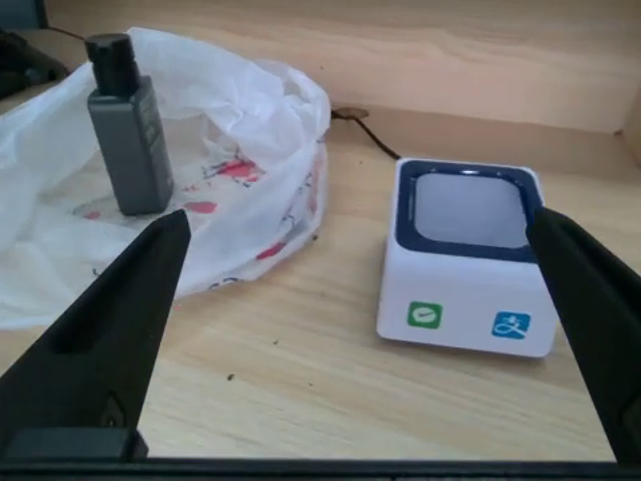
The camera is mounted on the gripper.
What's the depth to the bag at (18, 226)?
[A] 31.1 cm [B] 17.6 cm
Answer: [A]
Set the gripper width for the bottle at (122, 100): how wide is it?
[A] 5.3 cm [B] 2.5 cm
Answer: [A]
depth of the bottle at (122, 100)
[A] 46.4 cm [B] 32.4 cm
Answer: [B]
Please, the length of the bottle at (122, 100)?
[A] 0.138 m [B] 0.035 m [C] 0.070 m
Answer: [A]
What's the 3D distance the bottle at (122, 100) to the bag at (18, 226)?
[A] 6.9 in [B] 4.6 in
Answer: [B]
